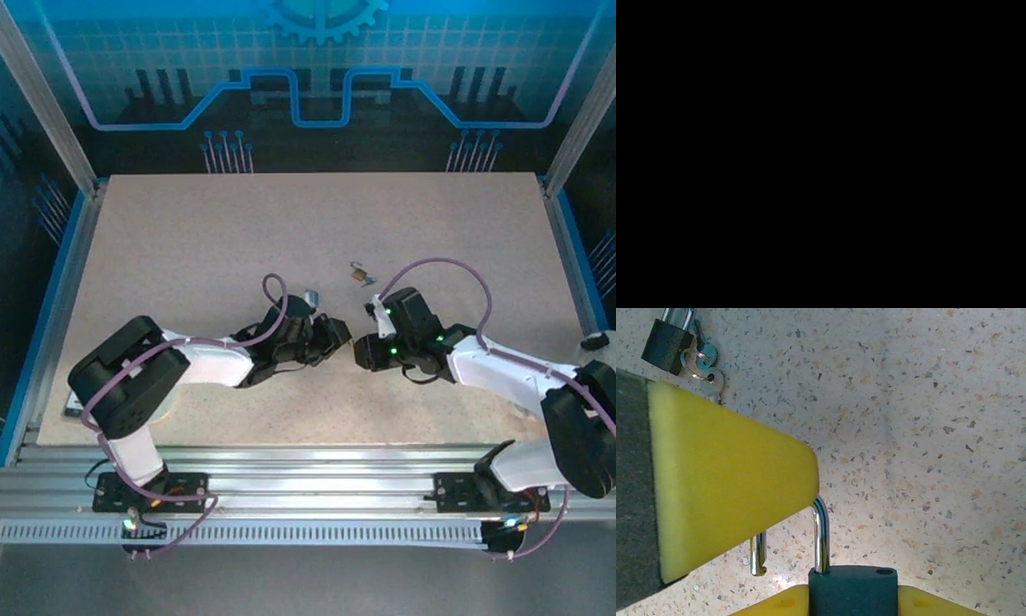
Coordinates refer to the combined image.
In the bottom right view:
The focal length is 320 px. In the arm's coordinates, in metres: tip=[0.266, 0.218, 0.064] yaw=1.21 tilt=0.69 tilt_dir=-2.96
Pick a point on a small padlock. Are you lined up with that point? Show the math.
Small padlock: at (664, 343)
Where the gripper would land, going straight down: (855, 603)
Error right in the picture ≈ -0.144 m
Error up in the picture ≈ 0.136 m
Picture right, in the arm's axes = (cos(yaw), sin(yaw)) = (cos(1.21), sin(1.21)) = (0.353, 0.936)
Picture up, in the arm's axes = (-sin(yaw), cos(yaw)) = (-0.936, 0.353)
Move = error right · picture right + error up · picture up = -0.144 · (0.353, 0.936) + 0.136 · (-0.936, 0.353) = (-0.178, -0.087) m
New position = tip + move = (0.266, 0.218) + (-0.178, -0.087) = (0.088, 0.131) m
Distance to move = √((-0.178)² + (-0.087)²) = 0.198 m
Lined up (within 0.02 m)? 0.198 ≥ 0.02, so no
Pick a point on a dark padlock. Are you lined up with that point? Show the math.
Dark padlock: at (853, 613)
Where the gripper would land, going straight down: (855, 603)
Error right in the picture ≈ 0.004 m
Error up in the picture ≈ 0.000 m
Picture right, in the arm's axes = (cos(yaw), sin(yaw)) = (cos(1.21), sin(1.21)) = (0.353, 0.936)
Picture up, in the arm's axes = (-sin(yaw), cos(yaw)) = (-0.936, 0.353)
Move = error right · picture right + error up · picture up = 0.004 · (0.353, 0.936) + 0.000 · (-0.936, 0.353) = (0.001, 0.004) m
New position = tip + move = (0.266, 0.218) + (0.001, 0.004) = (0.267, 0.222) m
Distance to move = √(0.001² + 0.004²) = 0.004 m
Lined up (within 0.02 m)? 0.004 < 0.02, so yes
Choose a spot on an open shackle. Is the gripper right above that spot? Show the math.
Open shackle: at (822, 534)
Where the gripper would land, going straight down: (855, 603)
Error right in the picture ≈ -0.006 m
Error up in the picture ≈ 0.020 m
Picture right, in the arm's axes = (cos(yaw), sin(yaw)) = (cos(1.21), sin(1.21)) = (0.353, 0.936)
Picture up, in the arm's axes = (-sin(yaw), cos(yaw)) = (-0.936, 0.353)
Move = error right · picture right + error up · picture up = -0.006 · (0.353, 0.936) + 0.020 · (-0.936, 0.353) = (-0.021, 0.001) m
New position = tip + move = (0.266, 0.218) + (-0.021, 0.001) = (0.245, 0.219) m
Distance to move = √((-0.021)² + 0.001²) = 0.021 m
Lined up (within 0.02 m)? 0.021 ≥ 0.02, so no
